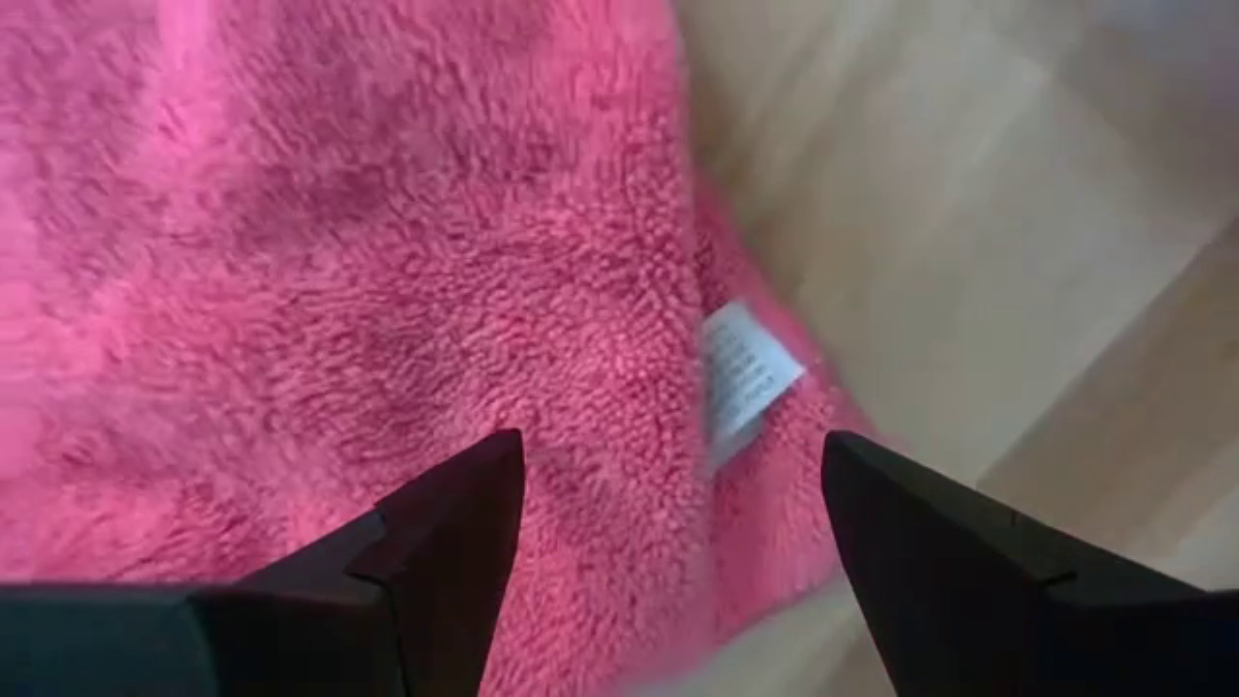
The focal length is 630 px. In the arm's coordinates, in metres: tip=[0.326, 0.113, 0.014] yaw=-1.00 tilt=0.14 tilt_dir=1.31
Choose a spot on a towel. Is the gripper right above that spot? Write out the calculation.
Towel: pixel (372, 250)
Spot straight below the gripper: (681, 457)
Error right in the image ≈ -0.049 m
Error up in the image ≈ 0.037 m
Image right, in the arm's axes = (cos(yaw), sin(yaw)) = (cos(-1.00), sin(-1.00)) = (0.540, -0.841)
Image up, in the arm's axes = (-sin(yaw), cos(yaw)) = (0.841, 0.540)
Move = error right × image right + error up × image up = -0.049 × (0.540, -0.841) + 0.037 × (0.841, 0.540) = (0.005, 0.061) m
Target = tip + move = (0.326, 0.113) + (0.005, 0.061) = (0.331, 0.174) m
Distance to move = √(0.005² + 0.061²) = 0.061 m
Lined up (within 0.02 m)? 0.061 ≥ 0.02, so no
